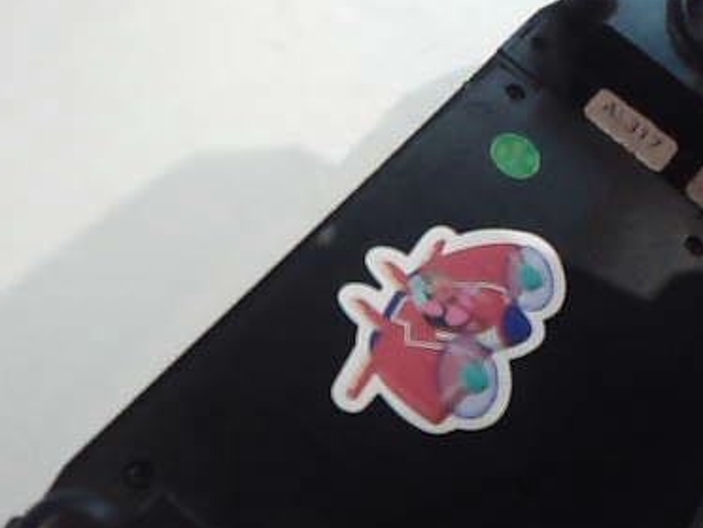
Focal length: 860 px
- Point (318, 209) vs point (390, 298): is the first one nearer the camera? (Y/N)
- N
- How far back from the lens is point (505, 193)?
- 6.4 inches
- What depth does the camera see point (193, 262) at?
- 6.6 inches
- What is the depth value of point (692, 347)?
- 6.2 inches
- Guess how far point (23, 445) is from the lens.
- 5.7 inches
